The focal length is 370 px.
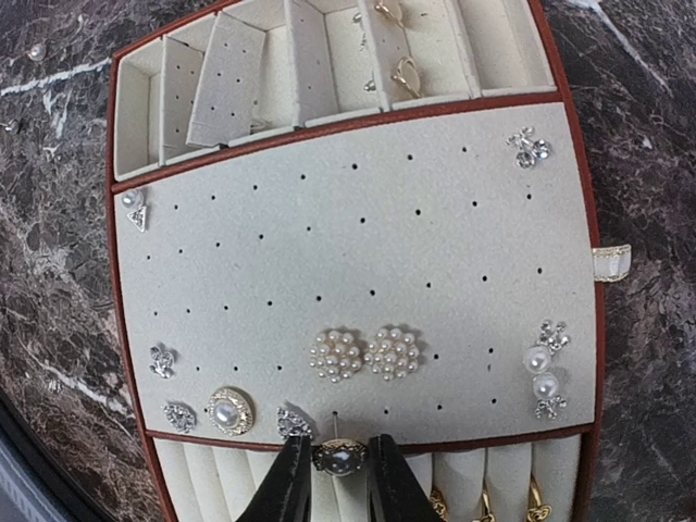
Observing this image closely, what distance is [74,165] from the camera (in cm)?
15.4

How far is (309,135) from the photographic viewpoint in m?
0.10

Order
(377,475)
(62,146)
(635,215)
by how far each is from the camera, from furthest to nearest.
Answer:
1. (62,146)
2. (635,215)
3. (377,475)

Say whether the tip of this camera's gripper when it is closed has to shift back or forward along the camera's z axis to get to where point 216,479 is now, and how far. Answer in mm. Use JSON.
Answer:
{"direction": "forward", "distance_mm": 18}

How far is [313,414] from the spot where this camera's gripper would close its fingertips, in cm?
1.3

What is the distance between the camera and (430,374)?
91 mm

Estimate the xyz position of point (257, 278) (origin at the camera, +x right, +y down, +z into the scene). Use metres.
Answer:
(-0.023, 0.005, 0.103)

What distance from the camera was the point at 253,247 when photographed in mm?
103

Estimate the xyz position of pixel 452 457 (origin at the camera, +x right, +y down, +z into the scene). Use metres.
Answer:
(0.032, 0.055, 0.092)

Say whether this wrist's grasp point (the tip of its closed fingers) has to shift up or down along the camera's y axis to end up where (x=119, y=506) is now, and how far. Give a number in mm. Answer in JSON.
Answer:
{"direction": "down", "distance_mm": 87}

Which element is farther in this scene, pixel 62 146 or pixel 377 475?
pixel 62 146

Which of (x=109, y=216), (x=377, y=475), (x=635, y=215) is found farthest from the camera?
(x=109, y=216)

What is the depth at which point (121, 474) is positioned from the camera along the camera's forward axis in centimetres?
15.2

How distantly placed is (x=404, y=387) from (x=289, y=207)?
0.06m

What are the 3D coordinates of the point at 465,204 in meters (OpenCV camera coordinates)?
(0.032, -0.014, 0.088)

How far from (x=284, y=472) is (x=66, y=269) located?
15.7 cm

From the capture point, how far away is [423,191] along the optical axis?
0.299 ft

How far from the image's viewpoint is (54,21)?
0.543ft

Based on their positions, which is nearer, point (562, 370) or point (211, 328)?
point (562, 370)

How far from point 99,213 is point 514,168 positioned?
0.551ft

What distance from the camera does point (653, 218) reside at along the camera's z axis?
94 mm

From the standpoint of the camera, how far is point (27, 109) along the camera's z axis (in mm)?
169

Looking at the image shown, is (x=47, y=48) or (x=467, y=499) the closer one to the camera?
(x=467, y=499)

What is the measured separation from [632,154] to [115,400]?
237 mm

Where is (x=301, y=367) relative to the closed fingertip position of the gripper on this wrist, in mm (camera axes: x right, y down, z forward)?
(-10, -23, 7)

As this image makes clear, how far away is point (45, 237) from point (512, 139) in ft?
0.72

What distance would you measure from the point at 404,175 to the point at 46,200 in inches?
7.52
